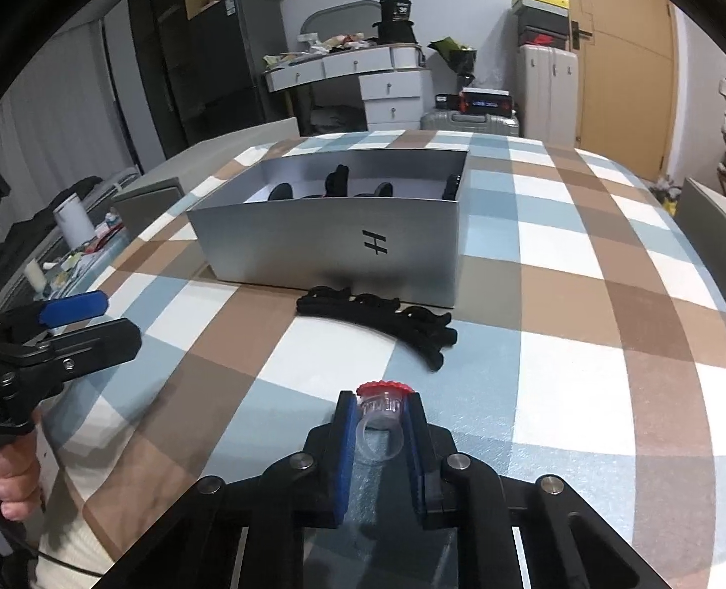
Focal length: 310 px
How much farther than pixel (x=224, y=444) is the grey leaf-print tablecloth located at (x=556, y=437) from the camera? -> no grey leaf-print tablecloth in this image
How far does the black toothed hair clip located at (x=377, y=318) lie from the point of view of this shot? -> approximately 16.2 centimetres
